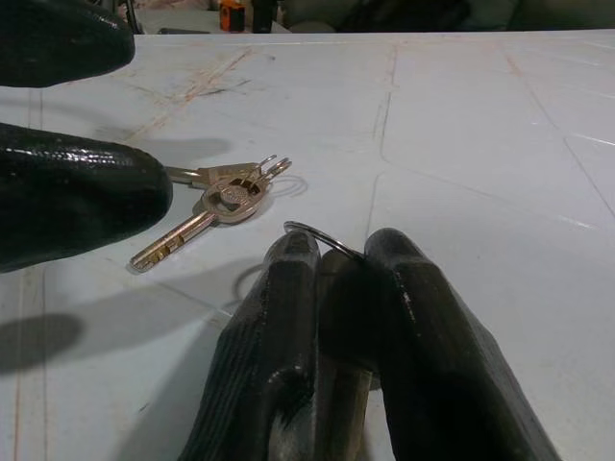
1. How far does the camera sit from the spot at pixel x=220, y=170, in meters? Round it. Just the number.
0.17
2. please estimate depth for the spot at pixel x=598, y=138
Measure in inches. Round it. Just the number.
10
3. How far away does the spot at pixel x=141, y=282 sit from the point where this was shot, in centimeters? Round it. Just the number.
12
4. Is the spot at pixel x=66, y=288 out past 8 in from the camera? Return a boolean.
False
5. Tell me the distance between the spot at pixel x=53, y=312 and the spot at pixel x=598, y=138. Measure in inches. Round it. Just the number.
12
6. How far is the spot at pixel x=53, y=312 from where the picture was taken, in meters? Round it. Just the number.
0.11
